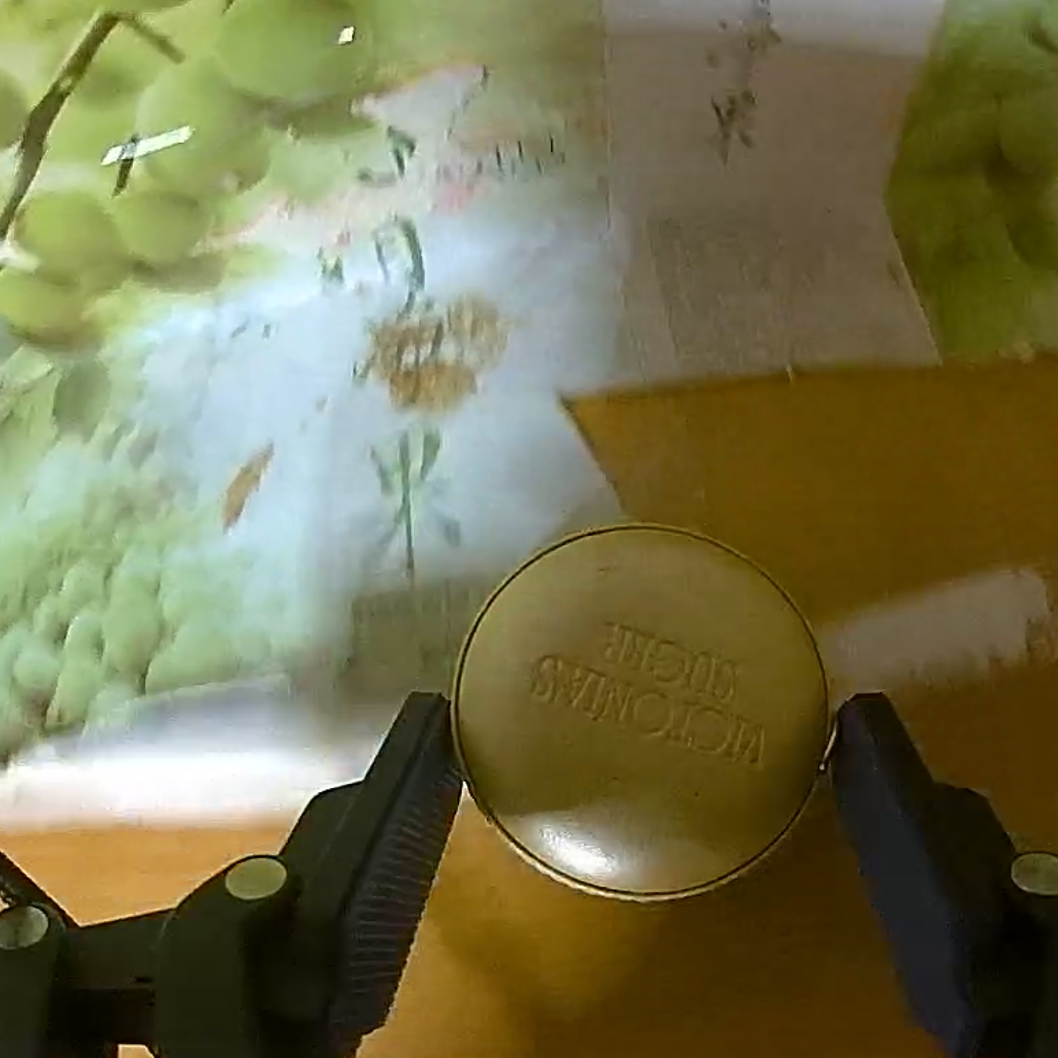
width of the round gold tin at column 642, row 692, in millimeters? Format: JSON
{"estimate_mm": 50}
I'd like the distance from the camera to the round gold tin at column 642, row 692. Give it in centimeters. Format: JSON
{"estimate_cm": 10.6}
